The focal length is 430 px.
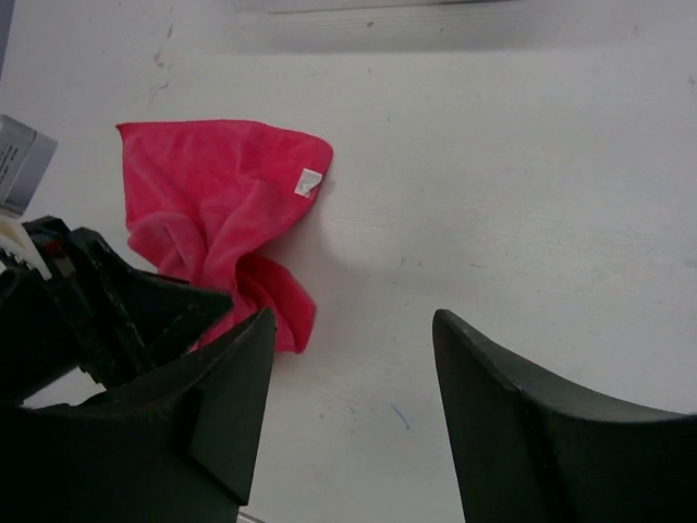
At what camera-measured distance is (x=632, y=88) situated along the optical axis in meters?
0.327

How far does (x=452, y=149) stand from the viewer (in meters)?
0.372

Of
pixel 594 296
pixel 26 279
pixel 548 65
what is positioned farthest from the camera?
pixel 548 65

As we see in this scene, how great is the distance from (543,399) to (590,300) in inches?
11.52

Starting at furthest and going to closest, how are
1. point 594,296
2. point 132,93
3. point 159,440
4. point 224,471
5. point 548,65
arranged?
point 132,93 > point 548,65 > point 594,296 > point 224,471 > point 159,440

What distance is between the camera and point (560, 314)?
332mm

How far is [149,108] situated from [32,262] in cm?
35.7

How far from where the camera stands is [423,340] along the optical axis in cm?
36.8

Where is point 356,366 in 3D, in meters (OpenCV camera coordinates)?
(-0.001, 0.089, 0.387)

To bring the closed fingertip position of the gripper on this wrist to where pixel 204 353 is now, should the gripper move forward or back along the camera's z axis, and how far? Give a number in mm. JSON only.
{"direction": "back", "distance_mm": 48}

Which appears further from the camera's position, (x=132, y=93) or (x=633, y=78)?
(x=132, y=93)

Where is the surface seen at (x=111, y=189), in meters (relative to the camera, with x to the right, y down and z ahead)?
(-0.297, -0.096, 0.514)

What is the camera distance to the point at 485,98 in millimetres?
366

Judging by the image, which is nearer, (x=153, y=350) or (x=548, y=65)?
(x=153, y=350)

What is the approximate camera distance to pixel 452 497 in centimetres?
34.9

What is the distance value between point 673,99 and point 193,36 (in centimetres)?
48.0

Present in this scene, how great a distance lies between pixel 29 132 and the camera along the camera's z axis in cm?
20.4

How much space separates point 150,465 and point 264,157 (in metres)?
0.403

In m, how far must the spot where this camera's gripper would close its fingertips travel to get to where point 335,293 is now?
0.251

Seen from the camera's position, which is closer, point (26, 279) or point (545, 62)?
point (26, 279)

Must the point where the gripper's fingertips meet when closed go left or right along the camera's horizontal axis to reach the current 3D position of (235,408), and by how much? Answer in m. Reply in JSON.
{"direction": "left", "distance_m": 0.027}

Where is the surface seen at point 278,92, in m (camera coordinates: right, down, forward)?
(-0.082, -0.182, 0.441)

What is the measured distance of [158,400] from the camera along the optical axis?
2.79 inches

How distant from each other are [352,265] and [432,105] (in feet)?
0.528

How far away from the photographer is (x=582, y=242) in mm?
331

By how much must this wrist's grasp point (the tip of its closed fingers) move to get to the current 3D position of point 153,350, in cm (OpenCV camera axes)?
(-12.4, 3.2, 11.2)

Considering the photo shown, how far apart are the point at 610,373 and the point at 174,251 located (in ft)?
1.284
